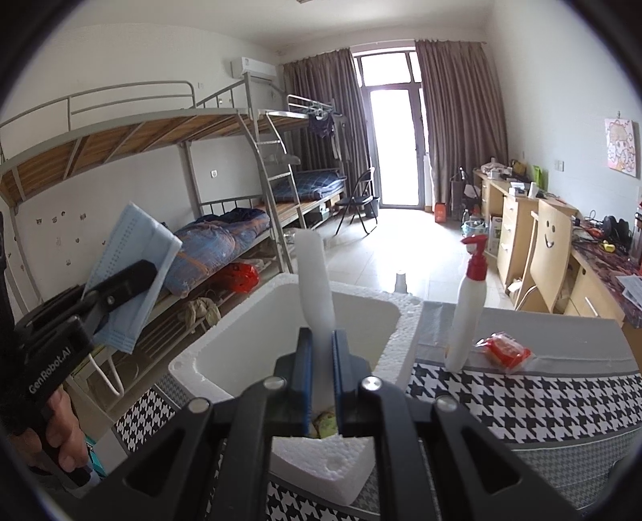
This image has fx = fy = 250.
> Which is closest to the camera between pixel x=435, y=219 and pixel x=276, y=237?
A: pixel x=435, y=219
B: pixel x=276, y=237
B
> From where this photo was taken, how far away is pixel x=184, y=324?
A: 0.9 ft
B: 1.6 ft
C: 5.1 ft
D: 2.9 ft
C
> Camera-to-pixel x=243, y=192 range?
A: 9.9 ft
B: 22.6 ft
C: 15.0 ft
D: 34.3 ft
A
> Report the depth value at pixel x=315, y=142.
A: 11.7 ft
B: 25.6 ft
A
